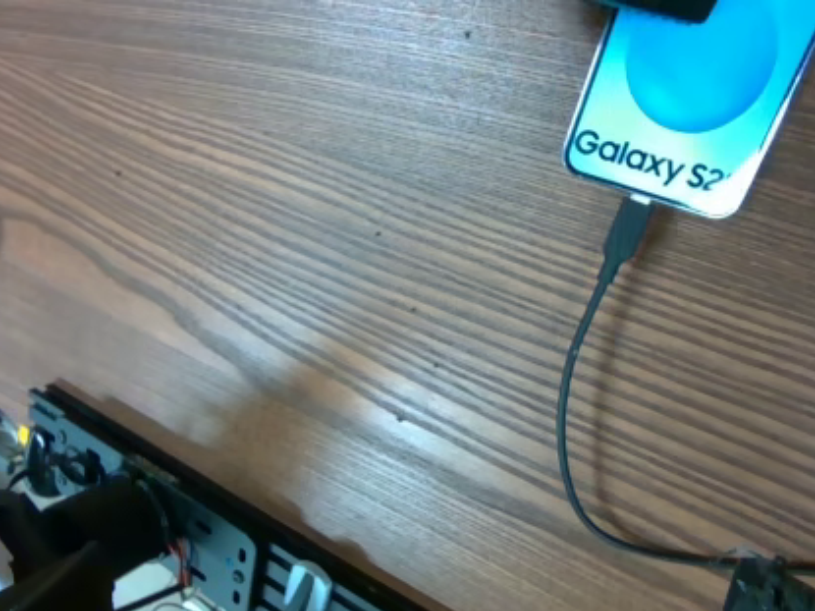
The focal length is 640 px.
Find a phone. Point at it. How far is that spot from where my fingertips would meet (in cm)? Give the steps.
Where the fingertips would meet: pixel (418, 586), depth ≈ 9.5 cm
Phone: pixel (690, 87), depth ≈ 23.7 cm
Ahead = object depth - fingertip depth = 23.7 - 9.5 = 14.2 cm
Right of the fingertips ≈ 10.2 cm
Down from the fingertips ≈ -13.4 cm
Total distance = sqrt(ahead^2 + right^2 + down^2) = sqrt(14.2^2 + 10.2^2 + (-13.4)^2) = 22.0 cm
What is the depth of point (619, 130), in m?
0.253
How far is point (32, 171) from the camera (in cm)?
45.6
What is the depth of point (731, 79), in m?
0.230
